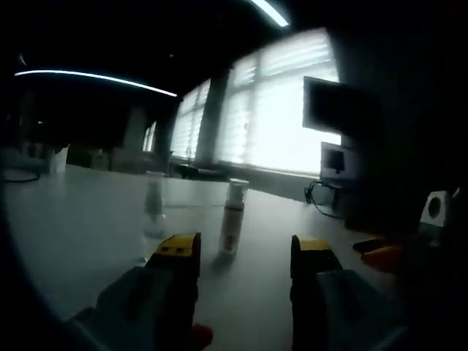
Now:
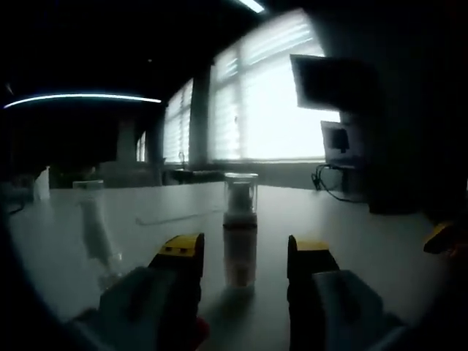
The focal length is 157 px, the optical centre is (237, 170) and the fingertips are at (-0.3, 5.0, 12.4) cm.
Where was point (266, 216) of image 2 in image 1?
[261, 220]
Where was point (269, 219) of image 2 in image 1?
[263, 223]
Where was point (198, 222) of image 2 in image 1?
[197, 215]
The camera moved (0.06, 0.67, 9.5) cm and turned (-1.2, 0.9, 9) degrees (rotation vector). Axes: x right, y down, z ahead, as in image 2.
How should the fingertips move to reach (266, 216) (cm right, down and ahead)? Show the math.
Match in image 1: (261, 220)
Lens distortion: small
Without the rotation = (261, 220) rotated by (1.2, -0.9, -9) degrees = (266, 212)
Disparity in y = 212 - 216 = -4 px, too small to triangulate
Estimated depth: about 37.4 cm
Right of the camera: about 7.1 cm
Down from the camera: about 11.7 cm
Offset = (right, down, depth) - fingertips = (7.1, 11.7, 37.4) - (-0.3, 5.0, 12.4) = (7.4, 6.7, 25.0) cm
Between the fingers? no
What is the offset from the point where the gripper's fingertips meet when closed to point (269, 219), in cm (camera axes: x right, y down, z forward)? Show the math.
Match in image 1: (263, 223)
Lens distortion: small
Without the rotation = (263, 223) rotated by (1.2, -0.9, -9) degrees = (268, 215)
Disparity in y = 215 - 219 = -4 px, too small to triangulate
Estimated depth: about 35.6 cm
Right of the camera: about 7.5 cm
Down from the camera: about 11.7 cm
Offset = (right, down, depth) - fingertips = (7.5, 11.7, 35.6) - (-0.3, 5.0, 12.4) = (7.8, 6.7, 23.2) cm
Between the fingers? no
